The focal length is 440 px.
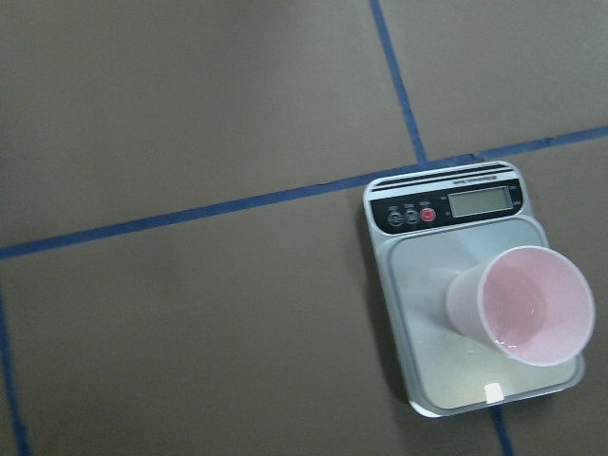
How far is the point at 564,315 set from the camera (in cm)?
36.9

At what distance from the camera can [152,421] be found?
40.3cm

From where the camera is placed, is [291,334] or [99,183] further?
[99,183]

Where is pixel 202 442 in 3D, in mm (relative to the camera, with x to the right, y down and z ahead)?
(-92, 191, 399)

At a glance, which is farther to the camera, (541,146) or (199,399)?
(541,146)

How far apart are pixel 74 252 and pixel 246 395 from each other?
21.8 centimetres

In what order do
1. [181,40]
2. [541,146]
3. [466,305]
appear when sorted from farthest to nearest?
1. [181,40]
2. [541,146]
3. [466,305]

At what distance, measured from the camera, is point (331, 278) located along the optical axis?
1.390ft

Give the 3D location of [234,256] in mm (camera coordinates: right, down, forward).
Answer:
(-69, 25, 431)

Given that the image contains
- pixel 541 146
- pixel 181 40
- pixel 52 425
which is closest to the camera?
pixel 52 425

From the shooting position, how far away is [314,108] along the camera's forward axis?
0.459 meters

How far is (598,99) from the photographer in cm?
44.9

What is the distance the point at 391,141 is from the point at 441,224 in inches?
3.97

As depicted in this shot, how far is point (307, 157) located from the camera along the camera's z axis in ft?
1.474

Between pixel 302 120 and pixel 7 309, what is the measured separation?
0.343 meters

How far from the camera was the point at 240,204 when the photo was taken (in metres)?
0.439

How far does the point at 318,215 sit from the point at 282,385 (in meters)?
0.164

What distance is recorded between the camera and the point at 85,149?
0.457 m

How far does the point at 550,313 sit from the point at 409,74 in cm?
26.9

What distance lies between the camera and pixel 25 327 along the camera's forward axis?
0.419 meters

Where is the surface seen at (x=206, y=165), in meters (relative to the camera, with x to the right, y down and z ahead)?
(-0.100, -0.066, 0.450)

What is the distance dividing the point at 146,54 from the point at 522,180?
1.338ft

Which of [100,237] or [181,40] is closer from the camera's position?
[100,237]
